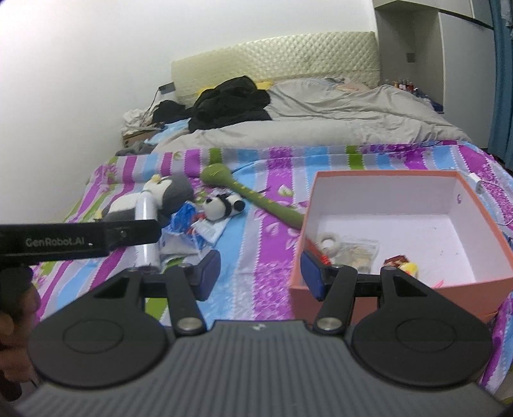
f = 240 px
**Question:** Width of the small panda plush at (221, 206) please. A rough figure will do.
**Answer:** 6 centimeters

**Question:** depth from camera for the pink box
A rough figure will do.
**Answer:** 45 centimeters

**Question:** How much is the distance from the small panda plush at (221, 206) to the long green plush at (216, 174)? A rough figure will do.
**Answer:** 19 centimeters

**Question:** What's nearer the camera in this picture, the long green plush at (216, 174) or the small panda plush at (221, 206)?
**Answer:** The small panda plush

